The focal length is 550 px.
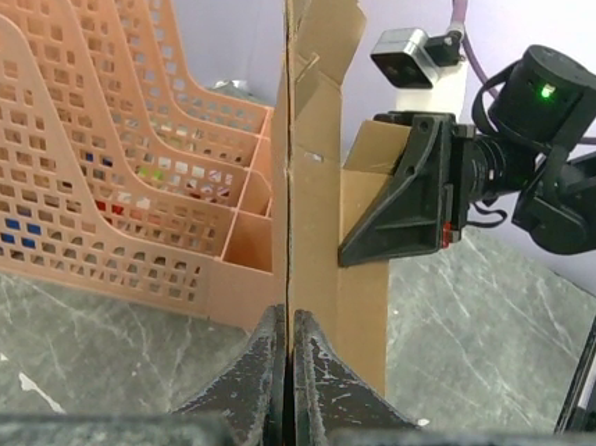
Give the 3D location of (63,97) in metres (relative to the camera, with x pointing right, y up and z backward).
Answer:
(-0.224, 0.119, -0.524)

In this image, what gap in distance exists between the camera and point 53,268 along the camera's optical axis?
55.3 centimetres

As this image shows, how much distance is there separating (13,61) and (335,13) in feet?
0.85

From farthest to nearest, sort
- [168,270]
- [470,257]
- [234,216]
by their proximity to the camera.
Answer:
1. [470,257]
2. [234,216]
3. [168,270]

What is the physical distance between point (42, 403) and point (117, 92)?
333 millimetres

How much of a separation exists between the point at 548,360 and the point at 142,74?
0.60 meters

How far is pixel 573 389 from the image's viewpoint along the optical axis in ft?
2.02

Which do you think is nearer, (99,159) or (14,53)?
(14,53)

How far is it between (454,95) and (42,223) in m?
0.39

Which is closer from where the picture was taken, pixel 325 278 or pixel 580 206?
pixel 325 278

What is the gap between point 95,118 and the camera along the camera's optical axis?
532 mm

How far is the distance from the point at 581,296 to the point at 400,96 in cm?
49.8

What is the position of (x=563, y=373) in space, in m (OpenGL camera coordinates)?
(0.316, -0.179, -0.633)

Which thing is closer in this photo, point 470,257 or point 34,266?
point 34,266

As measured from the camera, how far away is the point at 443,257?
0.75m

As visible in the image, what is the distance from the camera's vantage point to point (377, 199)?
0.39 m

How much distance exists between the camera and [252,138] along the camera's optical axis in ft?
2.32

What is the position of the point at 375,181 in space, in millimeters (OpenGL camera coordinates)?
(56, 30, -396)

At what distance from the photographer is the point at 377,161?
395 mm

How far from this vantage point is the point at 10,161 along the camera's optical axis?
473mm

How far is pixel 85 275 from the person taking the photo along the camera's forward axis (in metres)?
0.56

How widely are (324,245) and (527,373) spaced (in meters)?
0.39

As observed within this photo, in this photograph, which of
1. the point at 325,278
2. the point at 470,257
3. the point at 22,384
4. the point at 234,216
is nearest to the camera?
the point at 325,278
